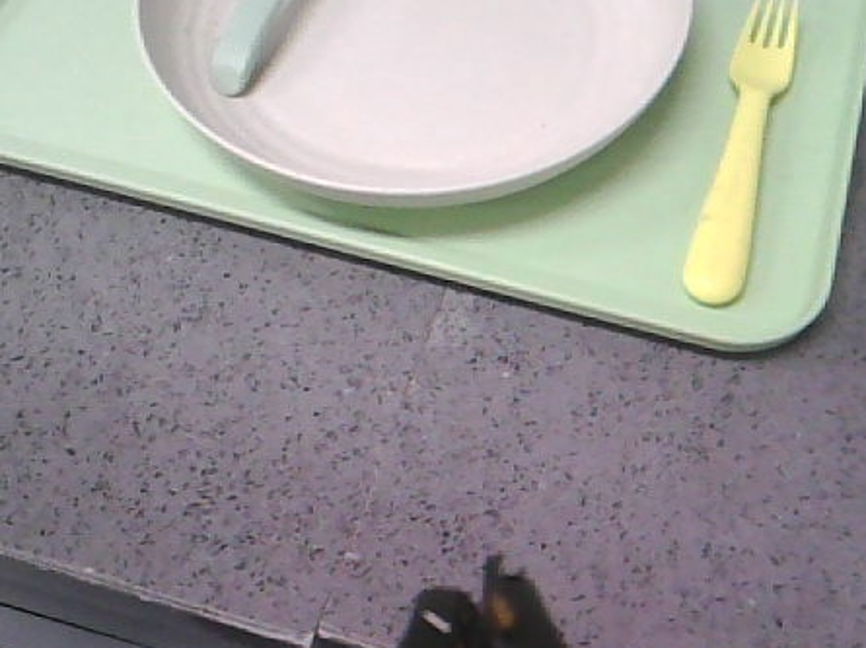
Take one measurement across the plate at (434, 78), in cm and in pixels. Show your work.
Real span ≈ 19.3 cm
Edge pixels: (158, 79), (666, 79)
Span in the image = 666 − 158 = 508 px
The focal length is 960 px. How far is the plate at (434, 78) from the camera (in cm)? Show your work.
Depth = focal length × real span / span in the image = 960 × 19.3 / 508 = 36.5 cm
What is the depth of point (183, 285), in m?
0.356
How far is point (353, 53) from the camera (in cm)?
40.7
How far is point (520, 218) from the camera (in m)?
0.365
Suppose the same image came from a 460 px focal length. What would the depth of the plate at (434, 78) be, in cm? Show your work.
Depth = focal length × real span / span in the image = 460 × 19.3 / 508 = 17.5 cm
